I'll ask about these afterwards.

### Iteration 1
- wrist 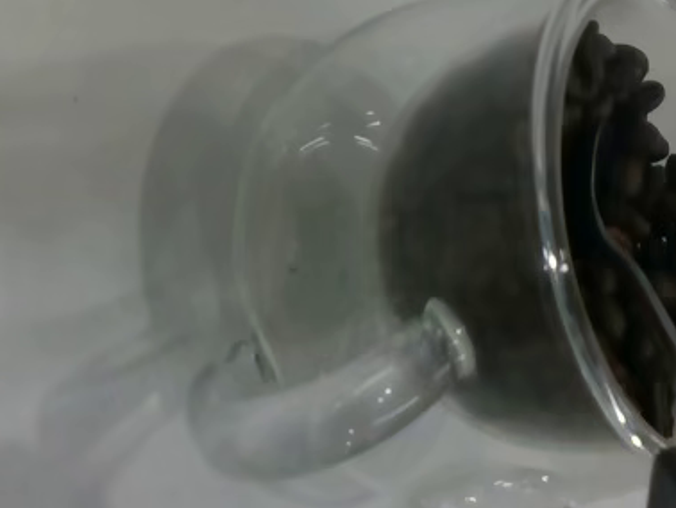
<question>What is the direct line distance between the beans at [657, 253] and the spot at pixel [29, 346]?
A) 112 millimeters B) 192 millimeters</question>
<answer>A) 112 millimeters</answer>
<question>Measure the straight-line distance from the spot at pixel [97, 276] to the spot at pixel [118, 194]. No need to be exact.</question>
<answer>17 millimeters.</answer>

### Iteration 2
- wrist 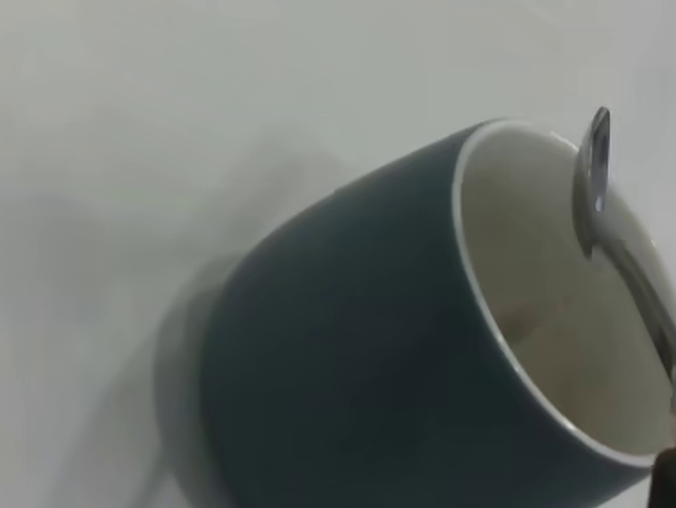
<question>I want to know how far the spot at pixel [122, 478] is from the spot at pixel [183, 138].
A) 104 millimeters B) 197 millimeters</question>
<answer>A) 104 millimeters</answer>
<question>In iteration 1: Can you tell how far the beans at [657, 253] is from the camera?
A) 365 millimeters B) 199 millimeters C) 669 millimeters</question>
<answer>B) 199 millimeters</answer>
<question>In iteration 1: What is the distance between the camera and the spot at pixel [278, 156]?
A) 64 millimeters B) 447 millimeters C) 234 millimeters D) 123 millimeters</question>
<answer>C) 234 millimeters</answer>
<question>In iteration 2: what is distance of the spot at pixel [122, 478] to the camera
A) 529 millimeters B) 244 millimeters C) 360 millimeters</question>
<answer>B) 244 millimeters</answer>
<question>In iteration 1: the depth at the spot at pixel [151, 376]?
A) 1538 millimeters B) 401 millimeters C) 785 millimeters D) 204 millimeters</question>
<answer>D) 204 millimeters</answer>
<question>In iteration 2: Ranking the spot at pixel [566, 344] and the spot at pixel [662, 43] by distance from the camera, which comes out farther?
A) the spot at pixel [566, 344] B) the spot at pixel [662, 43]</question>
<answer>B) the spot at pixel [662, 43]</answer>
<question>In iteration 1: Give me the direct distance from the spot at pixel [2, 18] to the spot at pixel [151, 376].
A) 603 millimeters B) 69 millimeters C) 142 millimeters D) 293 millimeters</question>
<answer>B) 69 millimeters</answer>
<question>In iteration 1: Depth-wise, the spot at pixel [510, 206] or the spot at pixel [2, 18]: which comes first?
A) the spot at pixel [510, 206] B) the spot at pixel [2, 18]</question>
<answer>A) the spot at pixel [510, 206]</answer>
